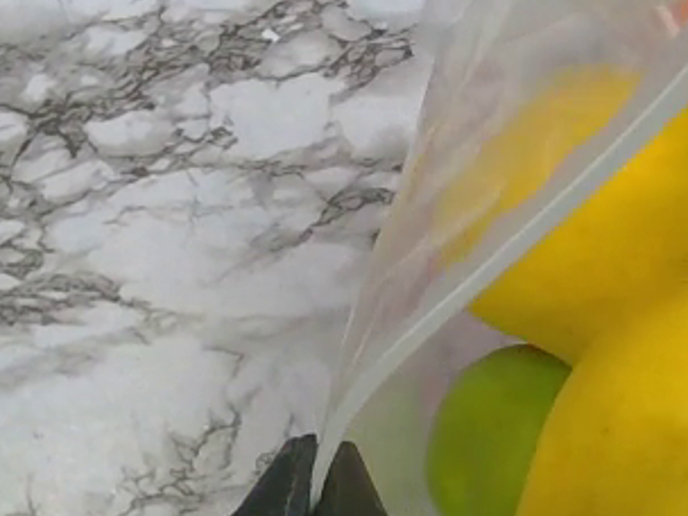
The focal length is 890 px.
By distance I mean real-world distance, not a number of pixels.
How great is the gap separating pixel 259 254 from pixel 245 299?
0.073 feet

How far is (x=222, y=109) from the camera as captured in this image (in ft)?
1.411

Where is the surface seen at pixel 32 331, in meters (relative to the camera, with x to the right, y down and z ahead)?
(-0.137, 0.033, 0.391)

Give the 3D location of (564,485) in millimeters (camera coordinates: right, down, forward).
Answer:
(52, 53, 203)

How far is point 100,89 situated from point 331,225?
0.414 ft

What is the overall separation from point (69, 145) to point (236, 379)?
13.4 cm

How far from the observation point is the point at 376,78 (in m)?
0.442

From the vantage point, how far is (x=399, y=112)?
437 millimetres

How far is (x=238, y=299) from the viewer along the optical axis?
0.403 m

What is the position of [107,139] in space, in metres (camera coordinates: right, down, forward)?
(-0.110, -0.054, 0.421)

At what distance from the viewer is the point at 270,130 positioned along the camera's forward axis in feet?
1.407

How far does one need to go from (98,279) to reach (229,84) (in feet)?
0.368

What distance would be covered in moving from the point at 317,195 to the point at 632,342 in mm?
241

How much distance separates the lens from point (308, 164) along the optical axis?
425 millimetres

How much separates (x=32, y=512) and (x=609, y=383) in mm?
270

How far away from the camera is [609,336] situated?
20.8 cm

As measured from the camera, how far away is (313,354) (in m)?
0.399

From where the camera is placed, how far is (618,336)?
20.5 cm
